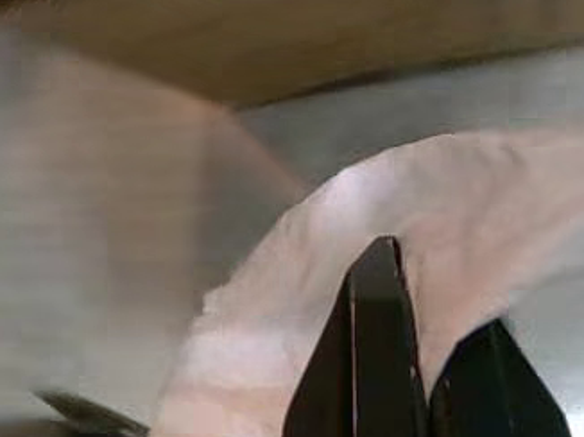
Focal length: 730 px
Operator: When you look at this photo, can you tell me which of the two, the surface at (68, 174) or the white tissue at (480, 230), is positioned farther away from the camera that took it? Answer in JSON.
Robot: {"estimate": "surface at (68, 174)"}
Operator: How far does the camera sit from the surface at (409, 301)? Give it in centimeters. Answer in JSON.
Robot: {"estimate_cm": 8.4}
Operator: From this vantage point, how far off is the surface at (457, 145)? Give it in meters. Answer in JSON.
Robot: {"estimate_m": 0.131}
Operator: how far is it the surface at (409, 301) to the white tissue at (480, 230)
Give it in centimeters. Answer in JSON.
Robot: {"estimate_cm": 1.7}
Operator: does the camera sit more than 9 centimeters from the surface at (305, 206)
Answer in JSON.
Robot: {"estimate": true}
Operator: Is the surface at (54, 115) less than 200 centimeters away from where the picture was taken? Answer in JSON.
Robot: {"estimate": true}
